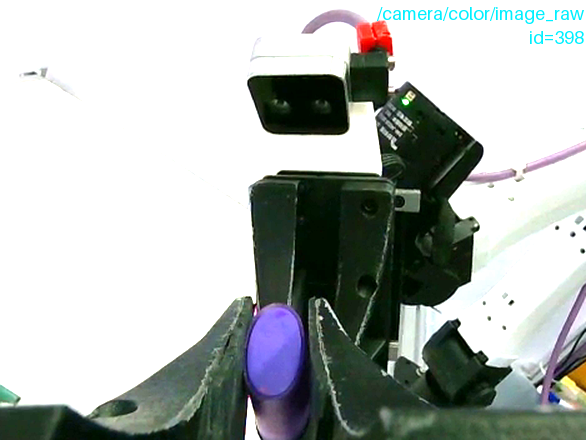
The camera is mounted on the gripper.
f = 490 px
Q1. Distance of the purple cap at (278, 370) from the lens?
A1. Roughly 11.4 cm

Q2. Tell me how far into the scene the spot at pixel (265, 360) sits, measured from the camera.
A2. Roughly 11.6 cm

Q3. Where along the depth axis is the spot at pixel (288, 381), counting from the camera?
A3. Roughly 11.2 cm

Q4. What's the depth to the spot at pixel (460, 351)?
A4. Roughly 51.6 cm

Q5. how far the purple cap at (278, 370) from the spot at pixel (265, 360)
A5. Roughly 0.4 cm

